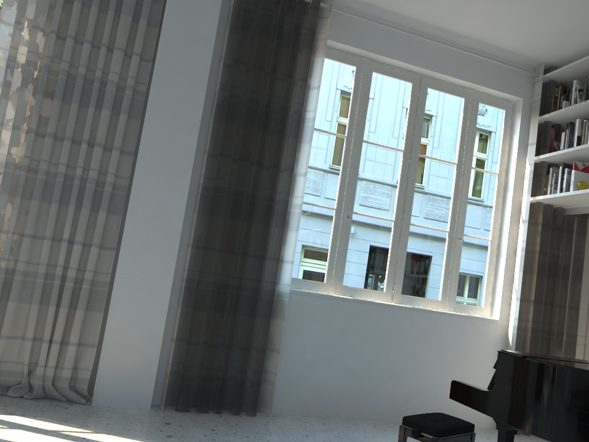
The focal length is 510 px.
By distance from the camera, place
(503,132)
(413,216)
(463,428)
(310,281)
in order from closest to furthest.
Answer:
(463,428)
(310,281)
(413,216)
(503,132)

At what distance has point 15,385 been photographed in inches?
126

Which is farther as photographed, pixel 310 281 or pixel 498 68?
pixel 498 68

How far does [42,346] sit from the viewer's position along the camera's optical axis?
10.6ft

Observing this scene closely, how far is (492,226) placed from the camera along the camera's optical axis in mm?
4566

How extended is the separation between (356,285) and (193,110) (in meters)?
1.86

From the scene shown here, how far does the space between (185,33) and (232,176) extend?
105 cm

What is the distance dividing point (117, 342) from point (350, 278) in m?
1.82

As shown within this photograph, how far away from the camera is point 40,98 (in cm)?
332

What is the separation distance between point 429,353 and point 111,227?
2669mm

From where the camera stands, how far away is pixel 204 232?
3.66m

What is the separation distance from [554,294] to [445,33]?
2.43 meters

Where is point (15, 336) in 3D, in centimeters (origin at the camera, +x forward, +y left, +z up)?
(323, 177, -69)

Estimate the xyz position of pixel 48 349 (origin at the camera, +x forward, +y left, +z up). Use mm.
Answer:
(3257, 1570, -780)

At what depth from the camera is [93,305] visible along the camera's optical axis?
337 cm

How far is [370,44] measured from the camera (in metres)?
4.18

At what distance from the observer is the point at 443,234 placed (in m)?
4.41

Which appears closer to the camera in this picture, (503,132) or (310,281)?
(310,281)

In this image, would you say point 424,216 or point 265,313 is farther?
point 424,216

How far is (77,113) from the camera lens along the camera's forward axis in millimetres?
3394

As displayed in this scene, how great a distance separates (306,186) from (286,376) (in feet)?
4.82

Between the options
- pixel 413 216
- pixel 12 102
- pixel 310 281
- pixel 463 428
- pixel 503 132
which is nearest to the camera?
pixel 463 428

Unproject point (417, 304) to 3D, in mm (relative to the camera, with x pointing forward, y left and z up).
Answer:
(4294, -1039, -645)
